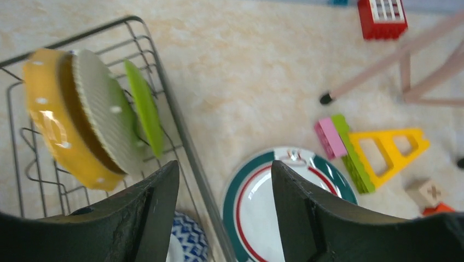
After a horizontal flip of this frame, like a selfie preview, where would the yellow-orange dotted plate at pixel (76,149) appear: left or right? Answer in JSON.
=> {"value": "right"}
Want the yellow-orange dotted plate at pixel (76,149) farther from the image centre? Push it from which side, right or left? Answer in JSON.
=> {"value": "right"}
